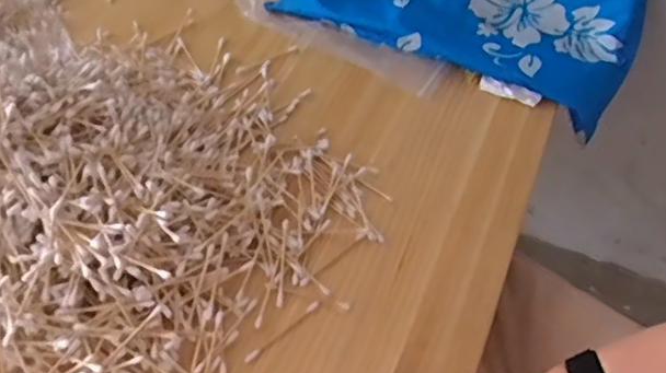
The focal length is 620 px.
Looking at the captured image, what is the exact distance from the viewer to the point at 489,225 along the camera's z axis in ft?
1.745

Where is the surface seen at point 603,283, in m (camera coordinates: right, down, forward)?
(0.386, 0.138, 0.879)

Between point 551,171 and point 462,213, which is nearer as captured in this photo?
point 462,213

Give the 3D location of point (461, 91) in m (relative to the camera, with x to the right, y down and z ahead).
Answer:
(0.123, -0.091, 0.580)

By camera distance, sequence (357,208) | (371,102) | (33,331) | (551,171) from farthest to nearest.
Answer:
(551,171) > (371,102) > (357,208) > (33,331)

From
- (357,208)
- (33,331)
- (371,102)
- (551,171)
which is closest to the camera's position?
(33,331)

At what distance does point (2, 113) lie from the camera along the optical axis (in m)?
0.483

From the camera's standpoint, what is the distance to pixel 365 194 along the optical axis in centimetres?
53.4

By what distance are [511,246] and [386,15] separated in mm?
251

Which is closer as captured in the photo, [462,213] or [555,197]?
[462,213]

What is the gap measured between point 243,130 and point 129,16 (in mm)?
203

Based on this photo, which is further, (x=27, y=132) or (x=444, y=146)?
(x=444, y=146)

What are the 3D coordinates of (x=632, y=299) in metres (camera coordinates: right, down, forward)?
(0.423, 0.159, 0.868)

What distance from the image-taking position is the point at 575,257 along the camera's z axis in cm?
89.8

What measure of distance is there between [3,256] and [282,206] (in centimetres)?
20.4

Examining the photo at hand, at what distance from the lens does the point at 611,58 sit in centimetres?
55.1

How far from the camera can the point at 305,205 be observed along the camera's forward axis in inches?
20.69

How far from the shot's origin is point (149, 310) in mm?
474

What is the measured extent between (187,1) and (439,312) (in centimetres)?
42.0

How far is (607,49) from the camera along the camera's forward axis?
0.552 metres

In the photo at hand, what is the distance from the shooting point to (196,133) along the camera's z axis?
563mm

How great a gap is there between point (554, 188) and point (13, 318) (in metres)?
0.647

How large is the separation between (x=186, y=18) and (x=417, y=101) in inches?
10.04
